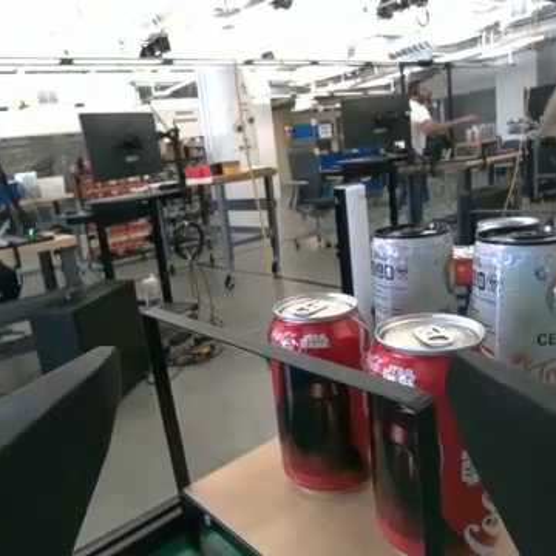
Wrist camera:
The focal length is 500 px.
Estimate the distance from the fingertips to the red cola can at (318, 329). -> 194 millimetres
